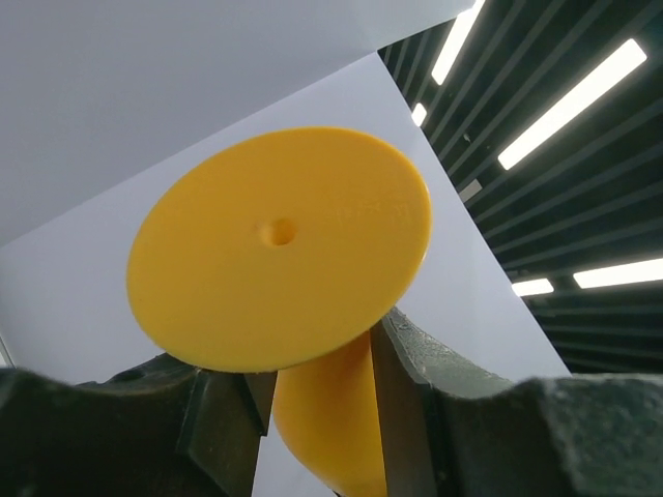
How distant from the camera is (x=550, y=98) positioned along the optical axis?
2.376 meters

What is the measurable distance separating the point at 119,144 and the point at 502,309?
82.7cm

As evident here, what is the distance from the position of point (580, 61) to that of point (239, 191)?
257.0cm

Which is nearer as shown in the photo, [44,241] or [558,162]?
[44,241]

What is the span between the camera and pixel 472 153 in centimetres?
323.6

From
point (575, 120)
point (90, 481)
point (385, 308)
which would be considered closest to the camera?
point (90, 481)

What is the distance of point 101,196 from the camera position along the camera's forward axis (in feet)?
2.768

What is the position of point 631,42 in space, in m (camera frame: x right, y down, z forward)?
(1.345, -0.954, 1.827)

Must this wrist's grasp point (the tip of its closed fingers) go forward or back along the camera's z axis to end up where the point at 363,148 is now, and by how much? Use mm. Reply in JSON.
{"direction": "back", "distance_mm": 48}

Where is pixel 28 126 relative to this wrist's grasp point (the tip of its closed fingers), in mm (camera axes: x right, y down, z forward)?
(-451, -202, 444)

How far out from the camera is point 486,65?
2.708 m

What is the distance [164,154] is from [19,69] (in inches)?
13.31

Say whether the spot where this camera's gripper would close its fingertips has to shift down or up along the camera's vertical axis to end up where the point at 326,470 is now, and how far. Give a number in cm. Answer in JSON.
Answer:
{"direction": "down", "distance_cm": 6.0}

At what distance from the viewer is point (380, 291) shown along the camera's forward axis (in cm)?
7.9

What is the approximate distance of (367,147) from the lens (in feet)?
0.333

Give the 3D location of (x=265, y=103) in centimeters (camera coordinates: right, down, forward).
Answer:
(-15.1, -32.2, 87.0)

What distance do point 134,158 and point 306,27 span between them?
416 millimetres

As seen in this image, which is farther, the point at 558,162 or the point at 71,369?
the point at 558,162

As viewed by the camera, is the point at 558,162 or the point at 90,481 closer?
the point at 90,481

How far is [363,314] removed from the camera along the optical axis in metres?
0.077

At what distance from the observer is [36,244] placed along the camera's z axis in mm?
825

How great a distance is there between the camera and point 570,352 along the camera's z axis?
3408mm

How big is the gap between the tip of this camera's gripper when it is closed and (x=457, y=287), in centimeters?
76.0

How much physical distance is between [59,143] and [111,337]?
37.0 centimetres

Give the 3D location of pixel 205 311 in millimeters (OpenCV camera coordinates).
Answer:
(-26, 12, 82)

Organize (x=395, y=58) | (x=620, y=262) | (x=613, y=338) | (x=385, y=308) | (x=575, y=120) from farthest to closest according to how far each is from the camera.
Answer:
(x=395, y=58), (x=613, y=338), (x=620, y=262), (x=575, y=120), (x=385, y=308)

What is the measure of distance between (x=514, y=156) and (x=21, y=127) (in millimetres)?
2896
